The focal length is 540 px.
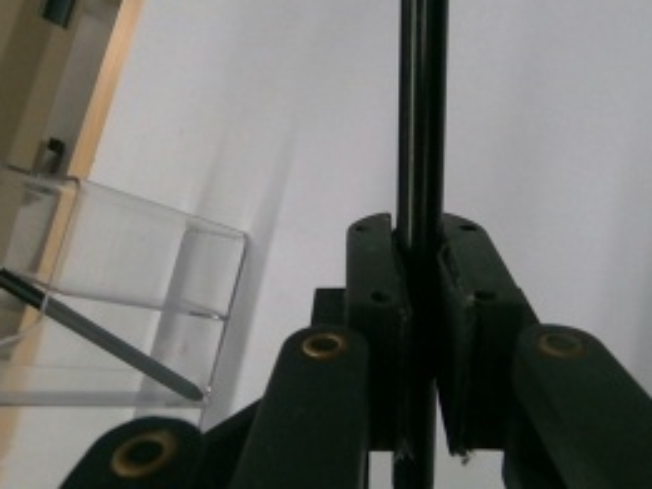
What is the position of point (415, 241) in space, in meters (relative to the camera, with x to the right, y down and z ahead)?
(0.013, 0.000, 0.081)

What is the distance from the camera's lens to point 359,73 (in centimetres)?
24.6

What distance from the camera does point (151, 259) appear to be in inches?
9.08

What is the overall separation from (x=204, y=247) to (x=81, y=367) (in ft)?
0.23

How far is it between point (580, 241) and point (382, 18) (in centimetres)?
14.1

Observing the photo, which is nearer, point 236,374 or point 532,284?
point 532,284

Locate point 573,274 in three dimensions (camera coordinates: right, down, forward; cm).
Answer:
(7.6, 0.9, 16.3)

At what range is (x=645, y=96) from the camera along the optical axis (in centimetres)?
16.0

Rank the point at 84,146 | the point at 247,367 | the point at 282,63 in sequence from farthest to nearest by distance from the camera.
the point at 84,146, the point at 282,63, the point at 247,367

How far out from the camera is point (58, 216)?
25.1 cm

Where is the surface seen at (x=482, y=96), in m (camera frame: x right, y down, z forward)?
(0.059, -0.056, 0.199)

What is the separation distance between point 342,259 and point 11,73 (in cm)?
135.9

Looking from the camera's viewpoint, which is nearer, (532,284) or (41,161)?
(532,284)

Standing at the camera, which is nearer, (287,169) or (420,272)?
(420,272)

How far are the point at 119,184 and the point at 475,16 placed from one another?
10.32 inches

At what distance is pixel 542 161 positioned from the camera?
0.18 metres

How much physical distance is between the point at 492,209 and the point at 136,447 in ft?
0.51

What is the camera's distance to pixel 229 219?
284mm

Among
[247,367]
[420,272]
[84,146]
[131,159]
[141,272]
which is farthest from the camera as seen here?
[84,146]

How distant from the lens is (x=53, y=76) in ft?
4.46

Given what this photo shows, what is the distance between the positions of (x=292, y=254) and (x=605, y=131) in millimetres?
138

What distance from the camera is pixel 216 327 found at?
26.0 cm

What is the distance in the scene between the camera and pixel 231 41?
1.065 ft
